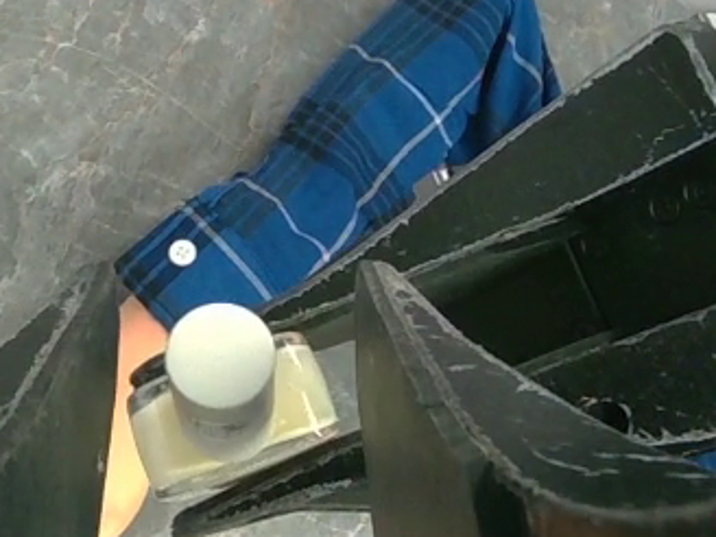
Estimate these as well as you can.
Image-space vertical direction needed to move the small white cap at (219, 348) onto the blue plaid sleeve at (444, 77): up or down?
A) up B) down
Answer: A
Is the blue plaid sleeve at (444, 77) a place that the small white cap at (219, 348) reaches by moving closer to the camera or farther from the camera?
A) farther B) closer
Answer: A
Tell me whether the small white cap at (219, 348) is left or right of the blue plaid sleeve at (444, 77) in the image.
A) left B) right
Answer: A
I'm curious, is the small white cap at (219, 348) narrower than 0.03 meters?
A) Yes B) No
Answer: A
